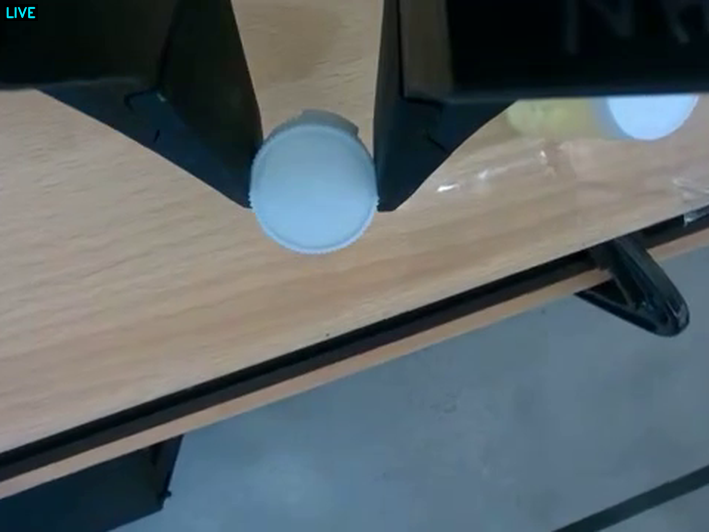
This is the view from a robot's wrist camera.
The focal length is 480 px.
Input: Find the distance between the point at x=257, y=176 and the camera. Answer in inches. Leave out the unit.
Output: 3.7
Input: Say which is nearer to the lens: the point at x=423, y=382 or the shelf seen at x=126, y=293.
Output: shelf seen at x=126, y=293
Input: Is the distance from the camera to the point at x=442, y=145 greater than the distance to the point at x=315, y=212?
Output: no
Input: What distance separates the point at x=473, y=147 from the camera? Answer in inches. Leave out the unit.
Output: 6.8
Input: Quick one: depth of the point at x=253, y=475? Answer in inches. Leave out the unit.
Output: 46.0
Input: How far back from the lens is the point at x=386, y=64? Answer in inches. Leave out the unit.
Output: 3.6
